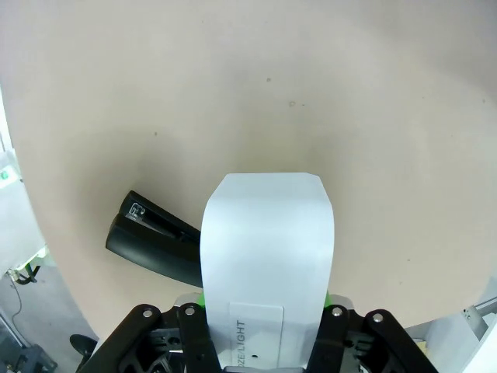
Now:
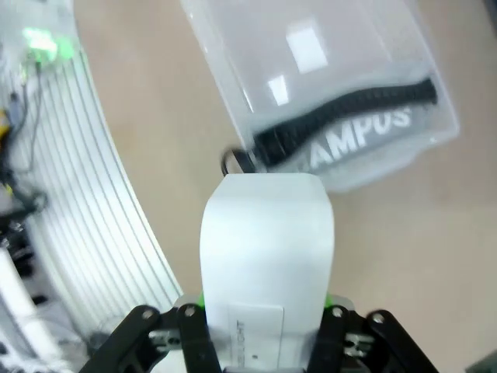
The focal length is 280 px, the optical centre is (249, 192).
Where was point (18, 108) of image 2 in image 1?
out of view
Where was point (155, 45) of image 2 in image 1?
out of view
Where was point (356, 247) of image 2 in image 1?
[232, 46]
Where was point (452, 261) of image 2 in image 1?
[390, 135]
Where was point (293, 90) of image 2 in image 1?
out of view
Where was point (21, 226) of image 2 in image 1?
out of view
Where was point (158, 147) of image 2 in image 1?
out of view
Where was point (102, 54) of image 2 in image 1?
out of view
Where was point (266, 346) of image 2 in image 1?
moved
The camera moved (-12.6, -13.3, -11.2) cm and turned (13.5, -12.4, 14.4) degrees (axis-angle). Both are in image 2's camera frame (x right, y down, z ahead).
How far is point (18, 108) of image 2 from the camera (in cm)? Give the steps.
In image 1: out of view, so can't triangulate
Depth by eye ≈ 51.2 cm
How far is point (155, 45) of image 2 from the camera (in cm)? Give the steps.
In image 1: out of view, so can't triangulate
Depth by eye ≈ 32.5 cm
